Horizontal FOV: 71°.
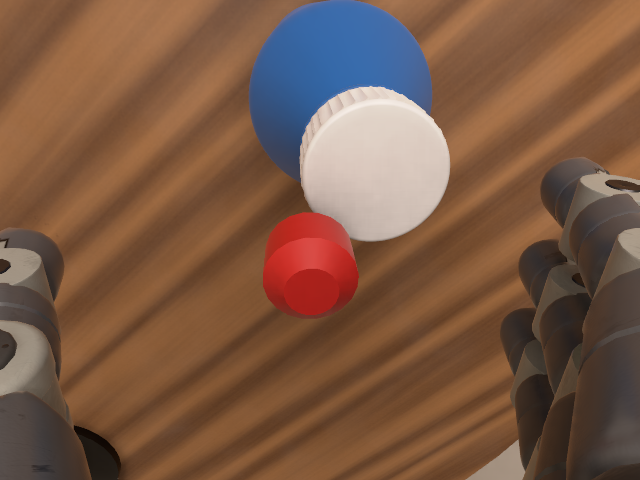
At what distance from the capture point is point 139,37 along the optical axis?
0.278 metres

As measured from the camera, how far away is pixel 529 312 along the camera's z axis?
0.172 meters

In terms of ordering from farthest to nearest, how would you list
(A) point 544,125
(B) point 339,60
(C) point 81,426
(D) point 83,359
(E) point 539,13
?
(C) point 81,426 > (D) point 83,359 > (A) point 544,125 > (E) point 539,13 > (B) point 339,60

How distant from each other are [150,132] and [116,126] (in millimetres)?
22

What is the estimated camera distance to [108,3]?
268 mm

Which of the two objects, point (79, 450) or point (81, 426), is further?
point (81, 426)

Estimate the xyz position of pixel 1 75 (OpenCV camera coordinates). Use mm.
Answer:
(-201, -104, 283)

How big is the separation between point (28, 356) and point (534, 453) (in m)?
0.123

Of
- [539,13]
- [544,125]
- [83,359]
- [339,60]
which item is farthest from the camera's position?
[83,359]

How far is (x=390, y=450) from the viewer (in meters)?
0.468

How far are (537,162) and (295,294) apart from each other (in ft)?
1.002

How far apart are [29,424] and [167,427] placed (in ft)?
1.303

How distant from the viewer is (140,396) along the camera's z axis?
0.414m

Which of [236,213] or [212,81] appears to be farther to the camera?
[236,213]

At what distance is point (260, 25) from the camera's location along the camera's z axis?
278mm

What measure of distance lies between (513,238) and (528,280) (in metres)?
0.221

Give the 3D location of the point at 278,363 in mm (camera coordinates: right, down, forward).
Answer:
(-37, 111, 405)

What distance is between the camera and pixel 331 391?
0.424 m

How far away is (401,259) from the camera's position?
0.362 meters

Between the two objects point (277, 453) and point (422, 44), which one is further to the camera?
point (277, 453)

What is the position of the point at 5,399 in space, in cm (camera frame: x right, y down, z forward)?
(-5.7, 2.9, 8.2)

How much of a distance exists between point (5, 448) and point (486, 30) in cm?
31.3

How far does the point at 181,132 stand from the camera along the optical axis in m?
0.306
